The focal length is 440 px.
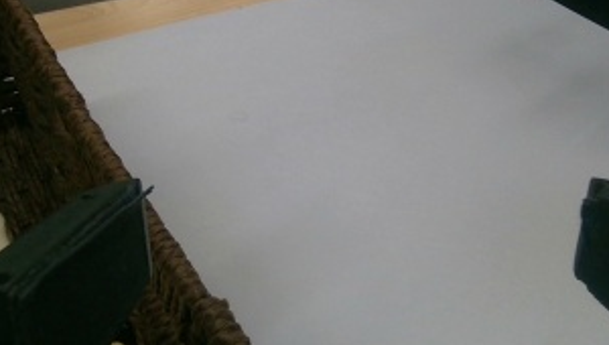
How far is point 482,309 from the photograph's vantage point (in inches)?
9.80

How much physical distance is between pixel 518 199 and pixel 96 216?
11.94 inches

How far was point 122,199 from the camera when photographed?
0.082 m

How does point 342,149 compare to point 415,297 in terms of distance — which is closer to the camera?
point 415,297

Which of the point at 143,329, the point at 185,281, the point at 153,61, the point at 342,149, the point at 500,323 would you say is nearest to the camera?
the point at 185,281

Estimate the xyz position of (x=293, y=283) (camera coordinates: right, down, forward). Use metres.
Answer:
(-0.006, 0.061, 0.244)

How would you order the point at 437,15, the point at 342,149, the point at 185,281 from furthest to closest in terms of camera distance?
the point at 437,15 > the point at 342,149 > the point at 185,281

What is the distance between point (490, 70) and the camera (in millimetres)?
427

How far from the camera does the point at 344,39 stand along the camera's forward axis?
0.424 meters

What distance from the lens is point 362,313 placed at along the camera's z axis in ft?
0.778

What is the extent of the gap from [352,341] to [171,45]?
0.926 ft

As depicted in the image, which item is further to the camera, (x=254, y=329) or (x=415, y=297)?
(x=415, y=297)

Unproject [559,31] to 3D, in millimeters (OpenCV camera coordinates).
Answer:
(302, -168, 512)

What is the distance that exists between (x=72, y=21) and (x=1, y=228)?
0.279 m

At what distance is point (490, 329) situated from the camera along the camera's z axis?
241 millimetres

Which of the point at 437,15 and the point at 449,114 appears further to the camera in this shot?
the point at 437,15

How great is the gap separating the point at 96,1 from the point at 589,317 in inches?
66.96

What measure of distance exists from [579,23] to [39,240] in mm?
635

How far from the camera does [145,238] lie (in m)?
0.089

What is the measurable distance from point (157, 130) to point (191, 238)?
0.093 meters

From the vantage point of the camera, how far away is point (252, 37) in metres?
0.402

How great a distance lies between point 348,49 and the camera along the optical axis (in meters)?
0.412

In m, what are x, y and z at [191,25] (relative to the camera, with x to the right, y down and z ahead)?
(-0.103, -0.134, 0.401)
